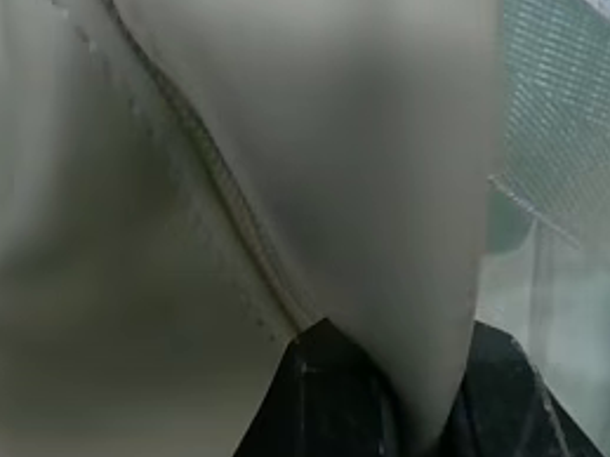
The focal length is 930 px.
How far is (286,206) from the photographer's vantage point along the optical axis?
7.5 centimetres

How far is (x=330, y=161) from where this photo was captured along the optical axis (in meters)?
0.071

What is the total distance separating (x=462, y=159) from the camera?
6.9cm

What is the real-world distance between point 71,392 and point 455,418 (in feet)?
0.169

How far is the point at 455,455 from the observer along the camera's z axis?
0.068m

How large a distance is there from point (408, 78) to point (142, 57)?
24mm

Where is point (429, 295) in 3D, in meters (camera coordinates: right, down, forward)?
(0.010, 0.005, 0.071)

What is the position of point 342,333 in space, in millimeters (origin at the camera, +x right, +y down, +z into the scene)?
(3, 9, 81)

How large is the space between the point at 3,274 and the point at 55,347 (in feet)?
0.036

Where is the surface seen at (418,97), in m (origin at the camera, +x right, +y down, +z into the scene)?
(0.008, -0.009, 0.068)

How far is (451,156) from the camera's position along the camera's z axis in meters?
0.069

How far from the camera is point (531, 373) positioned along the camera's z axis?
2.91 inches

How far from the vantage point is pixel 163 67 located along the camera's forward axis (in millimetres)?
78

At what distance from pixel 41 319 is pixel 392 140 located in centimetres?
4.7

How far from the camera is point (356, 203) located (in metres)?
0.071

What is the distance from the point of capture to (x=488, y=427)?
6.8cm

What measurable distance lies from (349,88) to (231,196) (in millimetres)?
21
